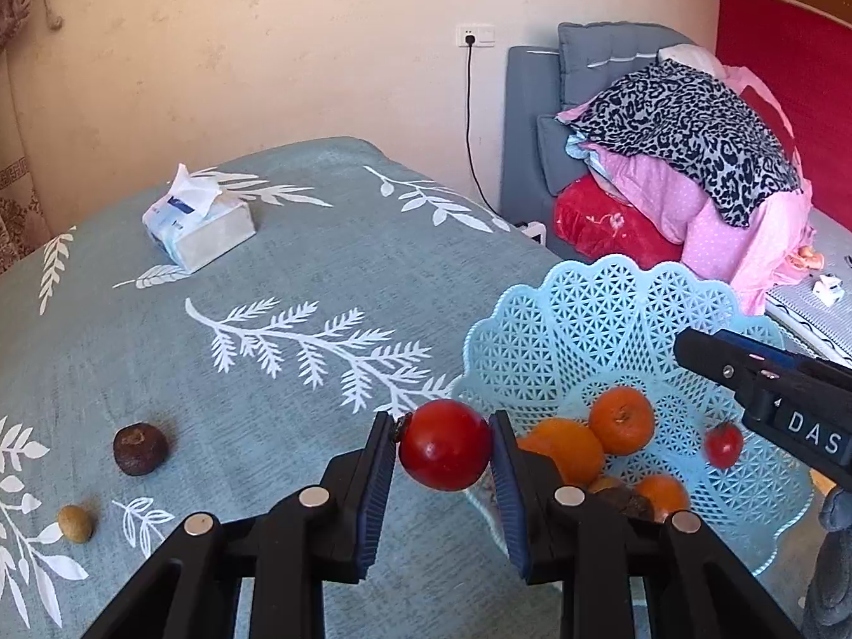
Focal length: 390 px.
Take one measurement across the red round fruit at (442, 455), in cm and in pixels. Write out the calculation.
True size ~ 2.8 cm
Opposite edges: (430, 488), (462, 402)
Size in pixels = sqrt((462 - 430)**2 + (488 - 402)**2) = 92 px
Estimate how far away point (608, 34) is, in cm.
119.2
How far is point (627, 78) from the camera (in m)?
1.236
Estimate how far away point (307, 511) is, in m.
0.069
